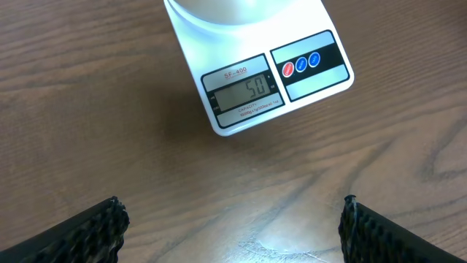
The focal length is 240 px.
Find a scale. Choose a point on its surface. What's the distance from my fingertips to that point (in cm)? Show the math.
Where the fingertips would meet: at (231, 216), depth ≈ 9.5 cm
Scale: at (306, 29), depth ≈ 23.9 cm
Forward = object depth - fingertip depth = 23.9 - 9.5 = 14.4 cm
Right of the fingertips ≈ 7.4 cm
Down from the fingertips ≈ -13.7 cm
Total distance = √(forward² + right² + down²) = √(14.4² + 7.4² + (-13.7)²) = 21.2 cm
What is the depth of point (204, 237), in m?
0.217
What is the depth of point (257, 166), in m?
0.230
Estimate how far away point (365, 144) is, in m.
0.240
